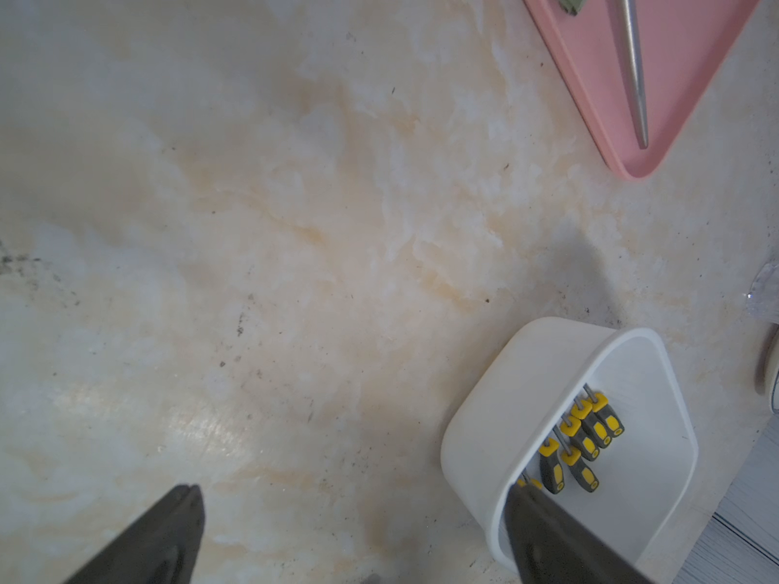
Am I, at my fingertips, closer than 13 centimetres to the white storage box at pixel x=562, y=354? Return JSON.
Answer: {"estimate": false}
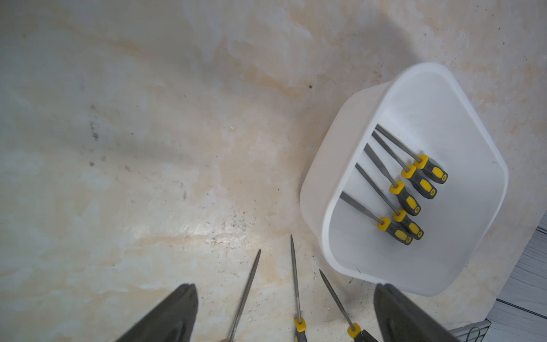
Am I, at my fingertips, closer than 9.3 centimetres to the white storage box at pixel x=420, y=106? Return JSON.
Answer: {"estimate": false}
